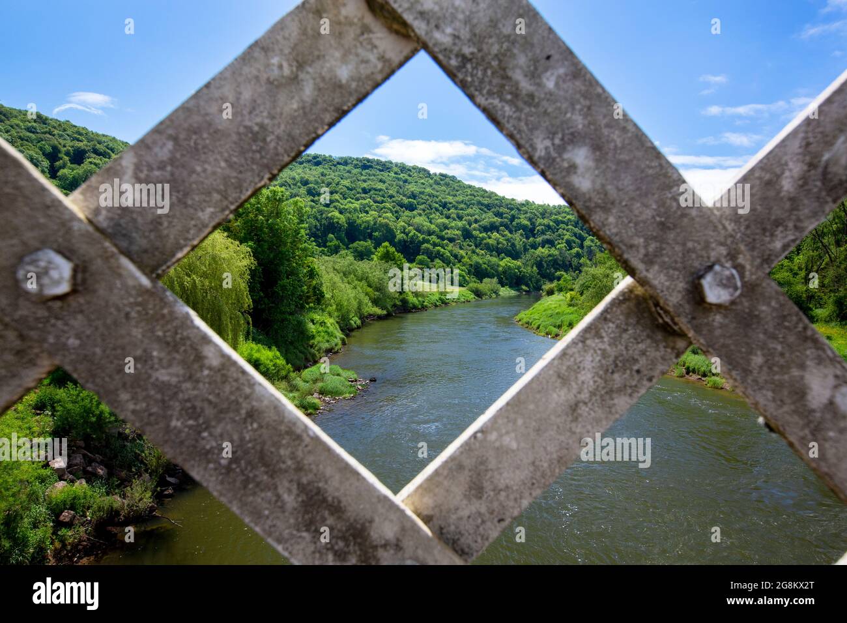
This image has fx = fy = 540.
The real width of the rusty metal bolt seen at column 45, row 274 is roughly 2.8 centimetres.
